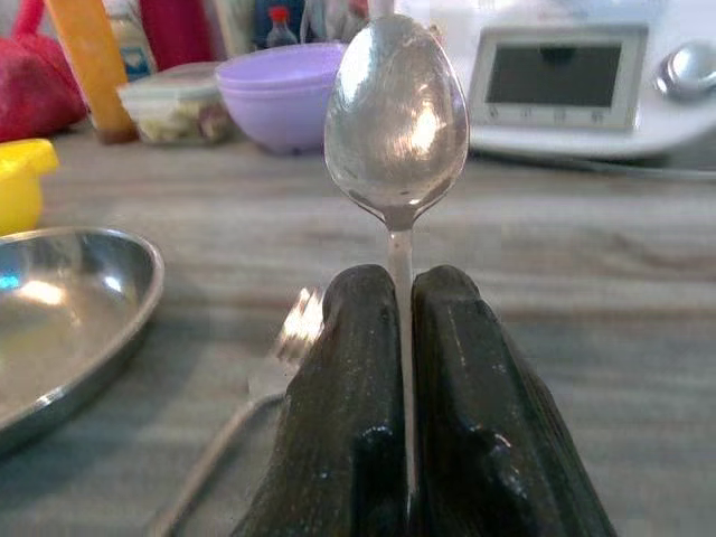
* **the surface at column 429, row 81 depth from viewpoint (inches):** 4.9
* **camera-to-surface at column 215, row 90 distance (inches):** 17.1
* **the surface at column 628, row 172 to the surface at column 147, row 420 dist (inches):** 13.8
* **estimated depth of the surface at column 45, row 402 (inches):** 5.9
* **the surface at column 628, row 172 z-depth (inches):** 13.2
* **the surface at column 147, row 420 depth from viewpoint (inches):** 6.9
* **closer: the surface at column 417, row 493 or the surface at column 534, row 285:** surface at column 417, row 493
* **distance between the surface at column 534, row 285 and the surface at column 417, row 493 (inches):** 7.2
